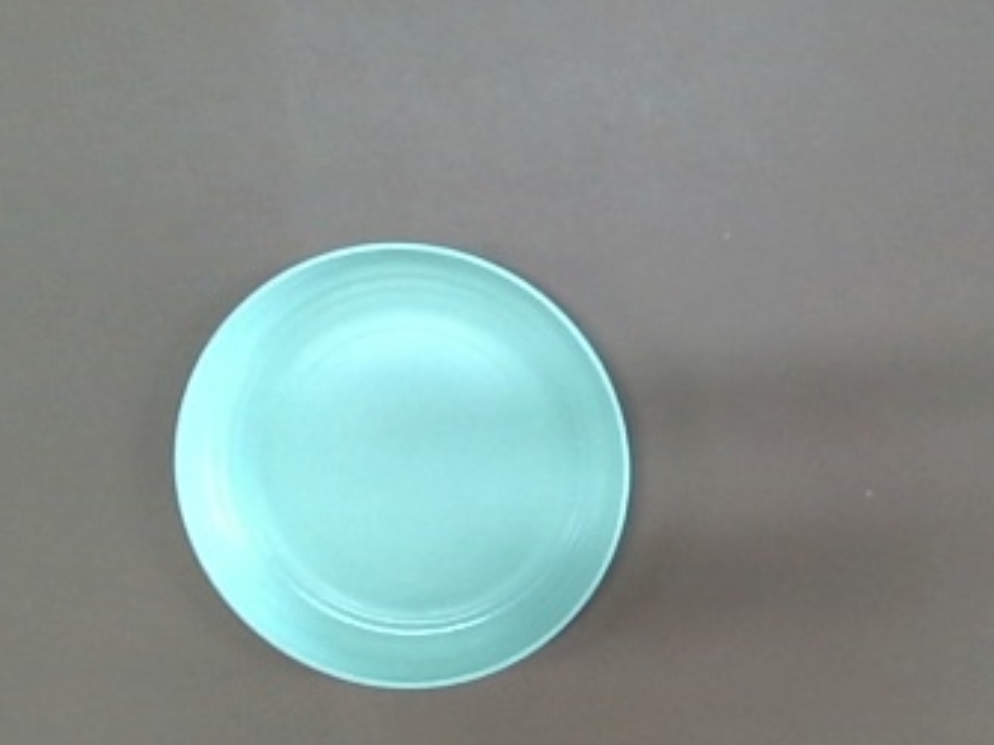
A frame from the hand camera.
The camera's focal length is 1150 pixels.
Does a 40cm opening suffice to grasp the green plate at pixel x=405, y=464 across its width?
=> yes
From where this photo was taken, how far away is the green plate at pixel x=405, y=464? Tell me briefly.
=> The camera sees the green plate at pixel x=405, y=464 at a depth of 52.1cm.
